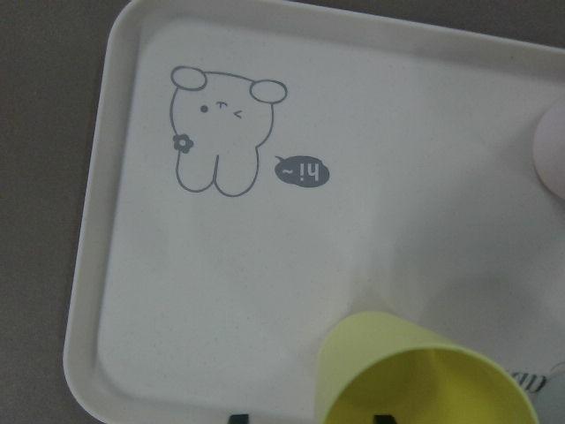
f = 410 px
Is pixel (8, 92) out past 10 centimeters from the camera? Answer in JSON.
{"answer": true}
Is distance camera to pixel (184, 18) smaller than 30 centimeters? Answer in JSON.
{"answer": true}
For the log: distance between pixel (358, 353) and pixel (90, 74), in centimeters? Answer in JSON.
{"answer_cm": 18.8}
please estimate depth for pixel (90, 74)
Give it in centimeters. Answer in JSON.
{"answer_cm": 21.1}
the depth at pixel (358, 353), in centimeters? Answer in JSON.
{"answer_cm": 16.2}
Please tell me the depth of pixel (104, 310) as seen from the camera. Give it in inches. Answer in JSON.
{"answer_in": 8.4}
